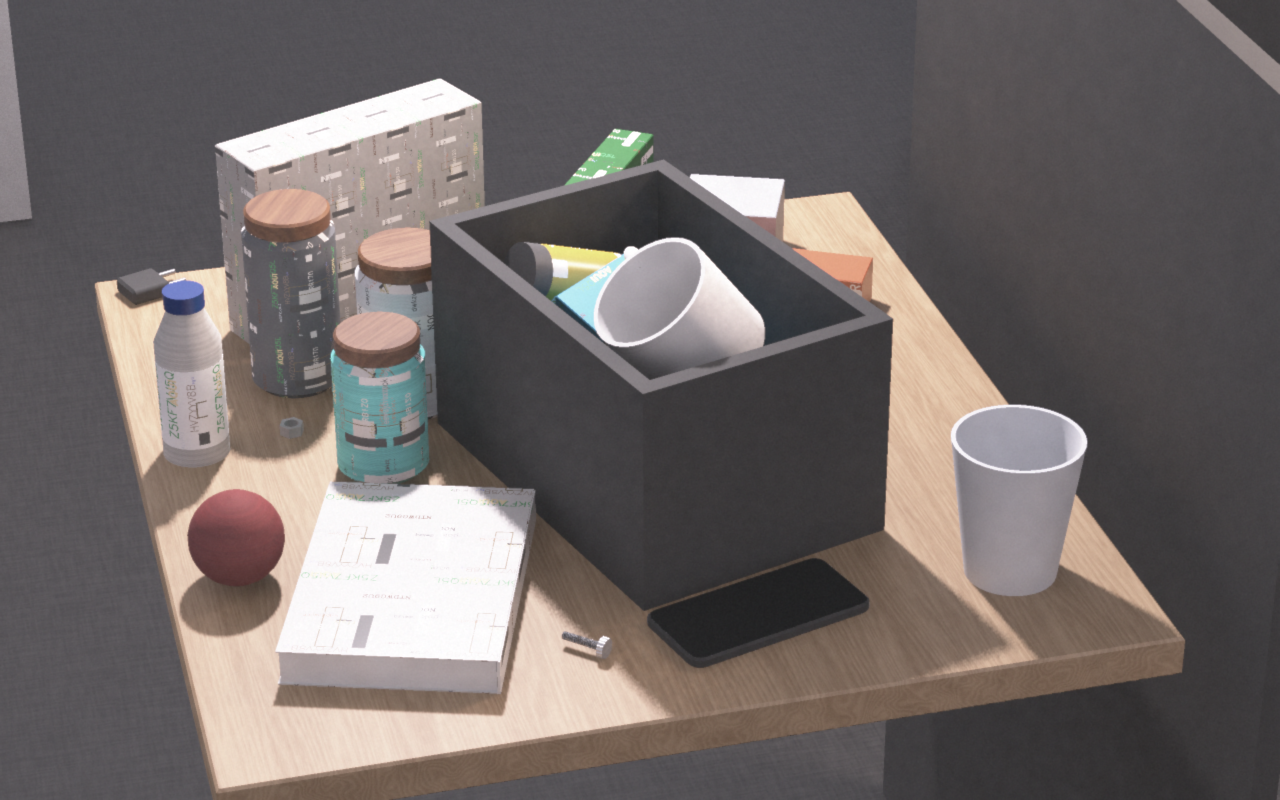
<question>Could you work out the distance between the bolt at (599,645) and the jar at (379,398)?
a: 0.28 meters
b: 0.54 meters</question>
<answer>a: 0.28 meters</answer>
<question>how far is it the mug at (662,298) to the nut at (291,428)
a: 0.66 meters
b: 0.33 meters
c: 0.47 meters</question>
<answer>b: 0.33 meters</answer>
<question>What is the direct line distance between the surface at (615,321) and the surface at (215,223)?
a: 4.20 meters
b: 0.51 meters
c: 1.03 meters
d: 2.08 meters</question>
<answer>d: 2.08 meters</answer>
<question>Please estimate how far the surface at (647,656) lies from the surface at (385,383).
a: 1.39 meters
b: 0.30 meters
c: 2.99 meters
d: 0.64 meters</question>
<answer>b: 0.30 meters</answer>
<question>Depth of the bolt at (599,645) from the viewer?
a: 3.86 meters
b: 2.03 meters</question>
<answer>b: 2.03 meters</answer>
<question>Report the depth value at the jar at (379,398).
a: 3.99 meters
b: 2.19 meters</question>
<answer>b: 2.19 meters</answer>
